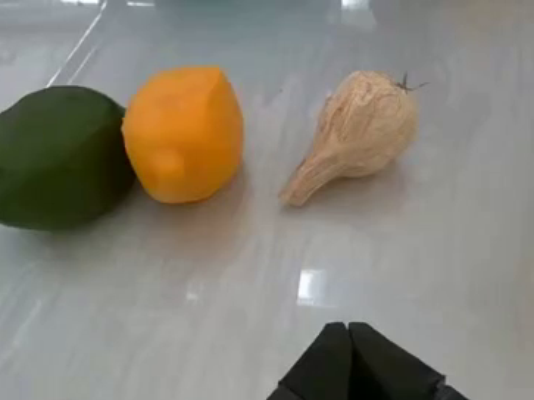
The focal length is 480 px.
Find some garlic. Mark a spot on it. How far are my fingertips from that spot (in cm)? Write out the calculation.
Where the fingertips would meet: at (349, 352), depth ≈ 11.0 cm
Garlic: at (365, 133), depth ≈ 20.5 cm
Ahead = object depth - fingertip depth = 20.5 - 11.0 = 9.5 cm
Right of the fingertips ≈ 1.6 cm
Down from the fingertips ≈ -7.8 cm
Total distance = √(ahead² + right² + down²) = √(9.5² + 1.6² + (-7.8)²) = 12.4 cm
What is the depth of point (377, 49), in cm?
29.7
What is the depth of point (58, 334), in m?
0.191
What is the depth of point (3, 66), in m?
0.311
